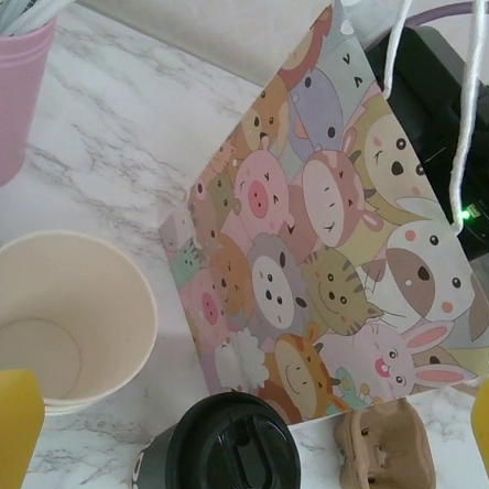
Question: What move in the plane at right angles to the fingers makes the tool tip face the cup at pixel column 219, row 470 head-on? [cm]
Answer: left by 2.1 cm, down by 13.8 cm

Question: How far should the end effector advance along its axis to be level with the bag at pixel column 333, row 296? [cm]
Answer: 14.1 cm

Question: How far to go forward till I'm level with the cup at pixel column 219, row 470? [cm]
Answer: 7.7 cm

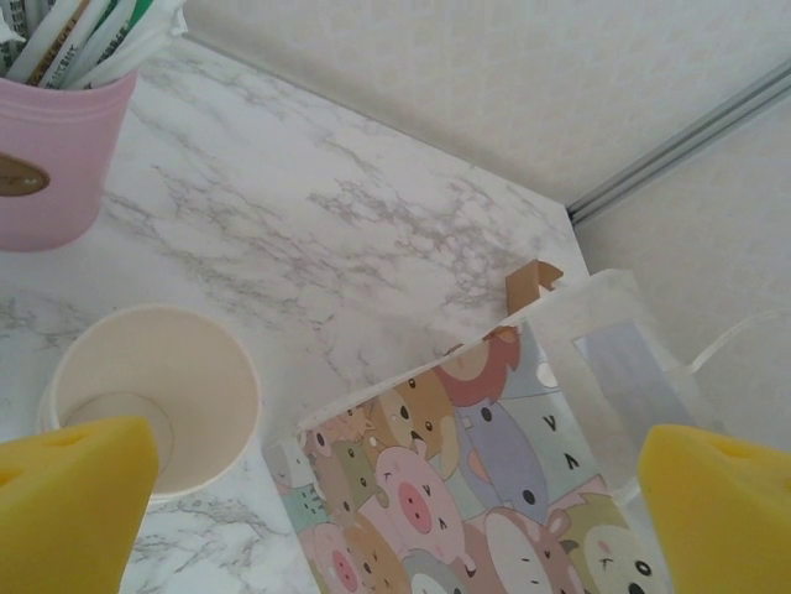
Question: What move in the plane at right angles to the fingers makes the tool tip face the pink cylindrical holder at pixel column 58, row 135 head-on? [cm]
Answer: left by 18.2 cm, up by 2.1 cm

Question: How far should the end effector advance along its axis to be level with the pink cylindrical holder? [cm]
Answer: 19.1 cm

